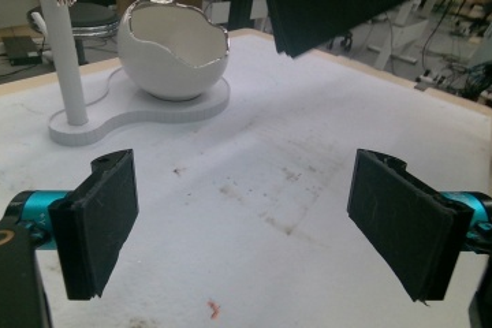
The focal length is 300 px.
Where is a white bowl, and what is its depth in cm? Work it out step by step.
Location: (161, 55)
Edge pixels: (117, 39), (226, 63)
Size in pixels = √((226 - 117)² + (63 - 39)²) = 112 px
Actual size ≈ 12.6 cm
Distance = focal length · actual size / size in pixels = 300 · 12.6 / 112 = 33.8 cm
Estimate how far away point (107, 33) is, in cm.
114.2
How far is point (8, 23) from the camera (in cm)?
202.1
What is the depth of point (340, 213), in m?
0.28
